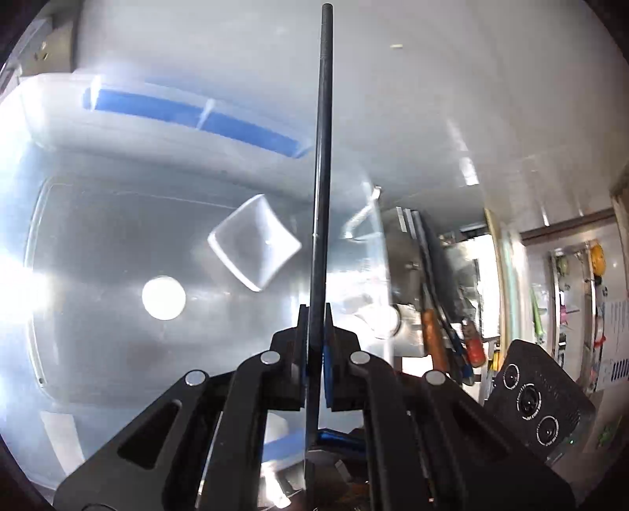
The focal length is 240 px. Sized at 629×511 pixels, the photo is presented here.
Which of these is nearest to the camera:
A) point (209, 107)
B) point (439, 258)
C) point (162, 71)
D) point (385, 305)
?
point (162, 71)

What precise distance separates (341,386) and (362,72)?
0.25 m

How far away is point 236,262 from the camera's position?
25.9 centimetres

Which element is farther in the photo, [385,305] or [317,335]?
[385,305]

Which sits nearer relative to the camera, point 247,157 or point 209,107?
point 209,107

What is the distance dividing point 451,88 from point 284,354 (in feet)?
0.95

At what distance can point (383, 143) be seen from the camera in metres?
0.29

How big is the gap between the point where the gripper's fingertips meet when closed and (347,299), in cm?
21.6

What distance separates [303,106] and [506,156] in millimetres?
342

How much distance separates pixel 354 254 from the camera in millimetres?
336

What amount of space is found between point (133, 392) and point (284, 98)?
1.132 feet

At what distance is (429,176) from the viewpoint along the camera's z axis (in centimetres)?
38.0

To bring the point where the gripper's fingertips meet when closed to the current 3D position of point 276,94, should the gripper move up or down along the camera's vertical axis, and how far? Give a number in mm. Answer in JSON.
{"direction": "up", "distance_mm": 192}

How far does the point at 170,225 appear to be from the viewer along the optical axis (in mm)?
245

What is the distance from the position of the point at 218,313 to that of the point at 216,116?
21.8 centimetres

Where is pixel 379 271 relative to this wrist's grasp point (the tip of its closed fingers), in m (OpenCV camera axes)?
(0.085, -0.009, 0.172)

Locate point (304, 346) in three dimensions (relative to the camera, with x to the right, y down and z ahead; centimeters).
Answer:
(-0.4, 3.6, 8.7)

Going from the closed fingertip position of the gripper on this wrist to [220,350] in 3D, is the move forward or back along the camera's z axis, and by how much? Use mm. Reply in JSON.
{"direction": "forward", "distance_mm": 121}

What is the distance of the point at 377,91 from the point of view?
0.21 meters

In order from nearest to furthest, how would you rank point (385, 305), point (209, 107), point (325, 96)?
1. point (325, 96)
2. point (209, 107)
3. point (385, 305)

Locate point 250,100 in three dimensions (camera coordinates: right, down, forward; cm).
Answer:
(-6.2, -14.7, 19.6)

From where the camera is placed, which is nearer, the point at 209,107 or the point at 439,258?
the point at 209,107

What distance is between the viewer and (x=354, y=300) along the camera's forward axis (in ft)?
1.08

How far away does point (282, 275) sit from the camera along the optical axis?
33.7cm

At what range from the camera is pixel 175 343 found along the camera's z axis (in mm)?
218

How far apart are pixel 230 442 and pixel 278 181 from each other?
342mm

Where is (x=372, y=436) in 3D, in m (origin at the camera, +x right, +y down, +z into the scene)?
(0.014, 0.046, 0.046)
